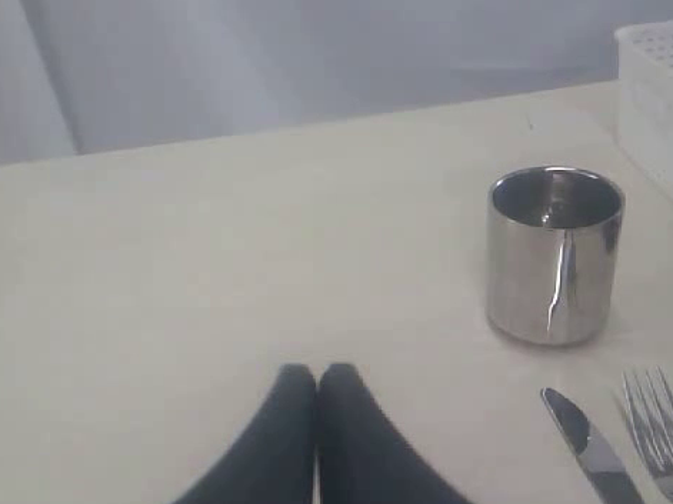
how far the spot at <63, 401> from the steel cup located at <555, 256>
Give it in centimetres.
26.4 cm.
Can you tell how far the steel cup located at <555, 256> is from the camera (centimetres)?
34.0 cm.
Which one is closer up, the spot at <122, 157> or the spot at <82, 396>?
The spot at <82, 396>.
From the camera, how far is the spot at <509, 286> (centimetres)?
36.3 cm.
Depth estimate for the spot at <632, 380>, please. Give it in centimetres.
35.4 cm.
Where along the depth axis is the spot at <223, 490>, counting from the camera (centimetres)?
7.5 cm.
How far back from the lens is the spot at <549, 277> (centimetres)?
34.7 cm.
